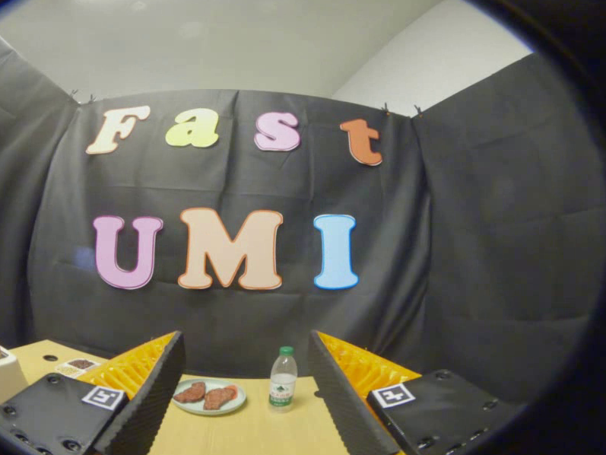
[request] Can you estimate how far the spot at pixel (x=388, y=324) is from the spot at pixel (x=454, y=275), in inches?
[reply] About 12.8 inches.
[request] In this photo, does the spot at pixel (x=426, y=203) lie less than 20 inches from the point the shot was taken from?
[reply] Nope.
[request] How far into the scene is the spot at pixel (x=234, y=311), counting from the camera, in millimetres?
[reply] About 766 millimetres.
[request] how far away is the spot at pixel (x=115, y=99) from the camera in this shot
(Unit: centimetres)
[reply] About 83.2 centimetres.
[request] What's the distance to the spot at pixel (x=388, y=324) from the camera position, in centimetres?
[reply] About 82.9 centimetres.
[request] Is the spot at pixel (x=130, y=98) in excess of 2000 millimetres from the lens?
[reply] Nope.
